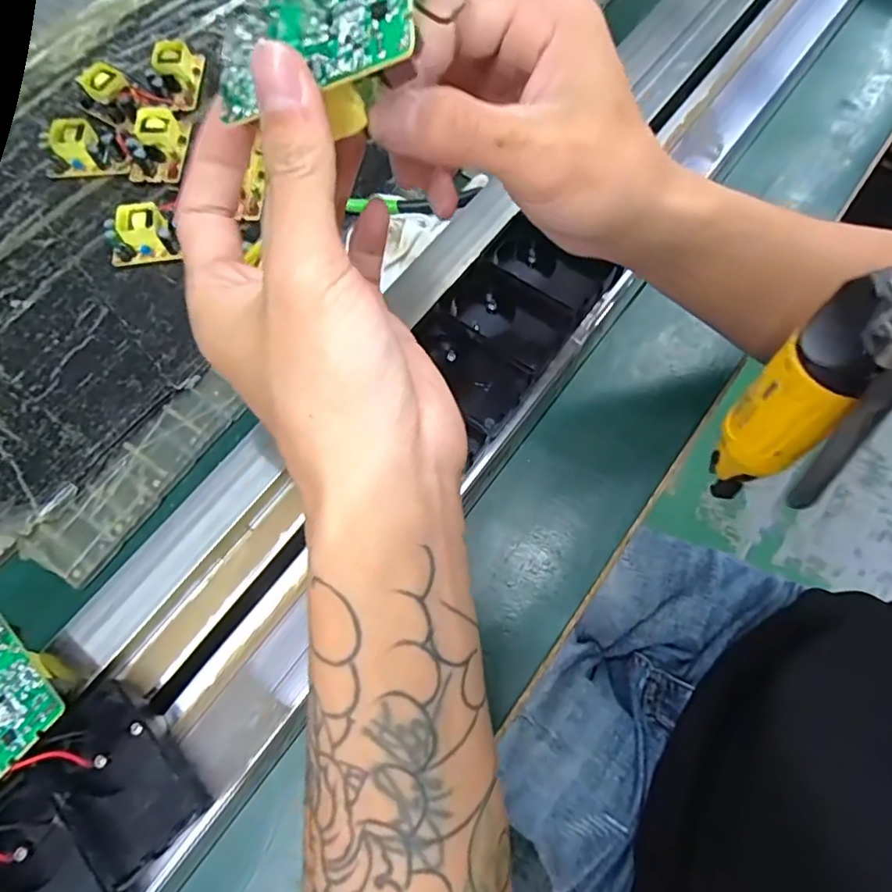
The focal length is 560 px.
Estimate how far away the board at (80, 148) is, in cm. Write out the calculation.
Endpoints: (42, 134), (129, 172)
Real span ≈ 7.2 cm
Span in pixels = √((129 - 42)² + (172 - 134)²) = 95 px
Distance from the camera = focal length · real span / span in pixels = 560 · 7.2 / 95 = 42.4 cm
